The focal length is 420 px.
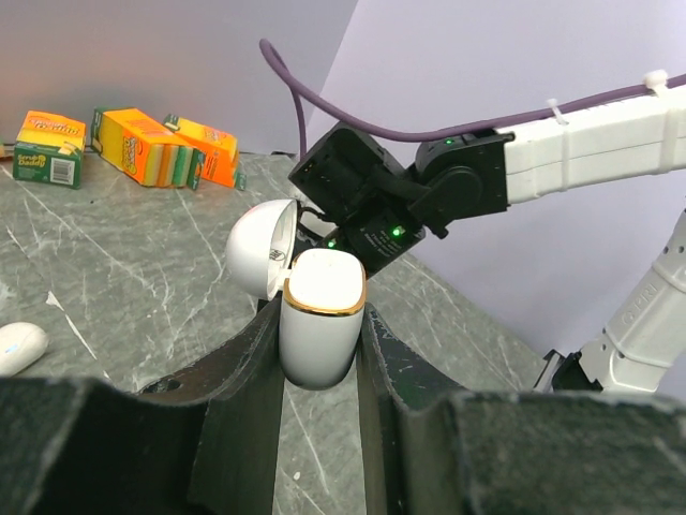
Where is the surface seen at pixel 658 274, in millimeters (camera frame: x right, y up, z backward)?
(289, -13, -378)

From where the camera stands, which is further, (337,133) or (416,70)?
(416,70)

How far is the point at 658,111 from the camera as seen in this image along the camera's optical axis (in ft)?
0.95

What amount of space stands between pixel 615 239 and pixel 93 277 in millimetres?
747

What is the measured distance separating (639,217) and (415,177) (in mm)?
504

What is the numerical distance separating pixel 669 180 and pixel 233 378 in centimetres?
74.7

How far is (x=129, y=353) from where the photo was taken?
0.40 meters

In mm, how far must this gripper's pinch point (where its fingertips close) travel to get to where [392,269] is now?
622

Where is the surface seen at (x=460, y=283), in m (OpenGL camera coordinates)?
(0.238, -0.047, -0.842)

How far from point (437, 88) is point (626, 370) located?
592 millimetres

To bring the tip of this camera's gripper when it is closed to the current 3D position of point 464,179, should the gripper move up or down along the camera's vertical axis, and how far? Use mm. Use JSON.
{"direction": "up", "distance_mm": 76}

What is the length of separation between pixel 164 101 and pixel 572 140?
0.67 m

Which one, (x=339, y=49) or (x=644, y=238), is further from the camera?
(x=339, y=49)

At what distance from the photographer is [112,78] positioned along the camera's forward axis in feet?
2.14

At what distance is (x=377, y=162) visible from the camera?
1.084ft

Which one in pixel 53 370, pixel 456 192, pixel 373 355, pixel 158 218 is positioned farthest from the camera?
pixel 158 218

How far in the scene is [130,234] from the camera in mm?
542

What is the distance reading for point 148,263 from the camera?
0.51 metres

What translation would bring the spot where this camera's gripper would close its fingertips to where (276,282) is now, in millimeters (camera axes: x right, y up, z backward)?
(-15, 11, 17)

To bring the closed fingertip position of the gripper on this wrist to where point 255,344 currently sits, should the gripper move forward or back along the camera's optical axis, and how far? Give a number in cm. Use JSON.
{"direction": "back", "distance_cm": 4.9}

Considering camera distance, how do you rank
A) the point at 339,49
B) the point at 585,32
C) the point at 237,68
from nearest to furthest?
the point at 585,32 → the point at 237,68 → the point at 339,49

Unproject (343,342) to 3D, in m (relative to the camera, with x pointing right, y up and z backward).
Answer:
(0.000, -0.021, -0.109)

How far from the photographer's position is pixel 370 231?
1.161ft

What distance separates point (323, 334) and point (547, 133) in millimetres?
271

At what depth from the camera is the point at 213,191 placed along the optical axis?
2.364ft

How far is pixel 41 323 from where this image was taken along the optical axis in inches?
15.38

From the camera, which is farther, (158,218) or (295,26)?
(295,26)
